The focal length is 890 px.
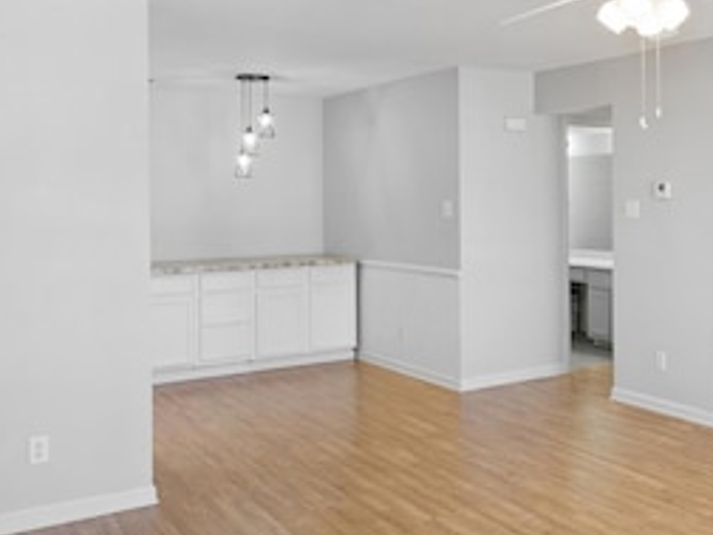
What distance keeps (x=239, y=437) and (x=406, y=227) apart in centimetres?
240

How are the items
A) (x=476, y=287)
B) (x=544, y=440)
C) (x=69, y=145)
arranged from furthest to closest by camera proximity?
(x=476, y=287), (x=544, y=440), (x=69, y=145)

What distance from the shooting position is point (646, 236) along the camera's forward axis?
18.8 ft

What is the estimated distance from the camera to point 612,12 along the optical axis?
3.00 metres

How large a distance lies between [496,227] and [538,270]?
0.53 meters

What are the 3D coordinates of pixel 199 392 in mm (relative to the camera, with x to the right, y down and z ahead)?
(-1117, 922, 7237)

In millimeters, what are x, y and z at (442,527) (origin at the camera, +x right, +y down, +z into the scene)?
(402, 1148, 4048)

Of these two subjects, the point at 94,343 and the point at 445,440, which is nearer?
the point at 94,343

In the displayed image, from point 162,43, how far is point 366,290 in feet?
9.81

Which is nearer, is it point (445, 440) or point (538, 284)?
point (445, 440)

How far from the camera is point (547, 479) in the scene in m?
4.56

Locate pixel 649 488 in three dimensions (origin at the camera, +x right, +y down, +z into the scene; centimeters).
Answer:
(145, 110, 430)

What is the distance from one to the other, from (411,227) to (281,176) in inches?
77.9

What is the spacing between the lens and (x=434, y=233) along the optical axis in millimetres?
7031

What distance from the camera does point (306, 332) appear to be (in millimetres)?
8013

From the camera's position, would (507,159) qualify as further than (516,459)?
Yes

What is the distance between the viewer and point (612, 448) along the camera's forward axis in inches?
197

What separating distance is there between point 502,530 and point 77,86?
9.10 feet

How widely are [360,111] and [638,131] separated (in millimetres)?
3070

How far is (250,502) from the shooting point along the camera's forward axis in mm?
4597

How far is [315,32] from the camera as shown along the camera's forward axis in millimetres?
5370

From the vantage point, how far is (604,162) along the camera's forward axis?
29.6 feet

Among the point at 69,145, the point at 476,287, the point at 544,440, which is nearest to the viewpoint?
the point at 69,145
